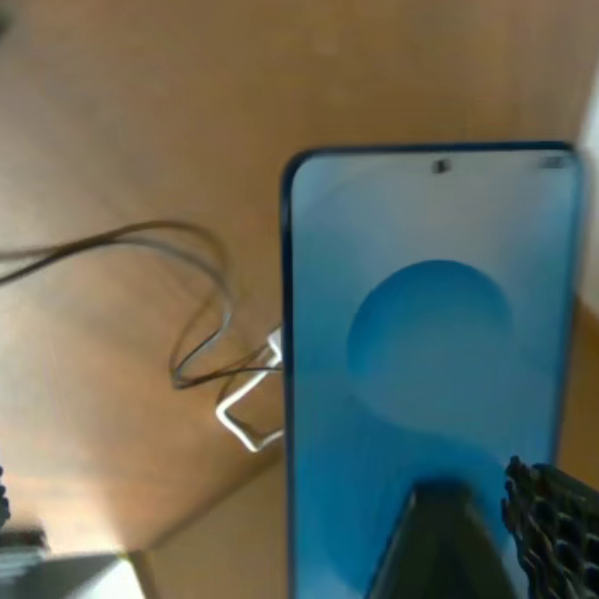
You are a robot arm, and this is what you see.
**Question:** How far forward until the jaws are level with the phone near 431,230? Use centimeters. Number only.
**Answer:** 5.2

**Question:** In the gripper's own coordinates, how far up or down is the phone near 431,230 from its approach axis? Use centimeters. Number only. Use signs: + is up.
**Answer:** 2.8

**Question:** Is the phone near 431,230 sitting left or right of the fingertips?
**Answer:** right

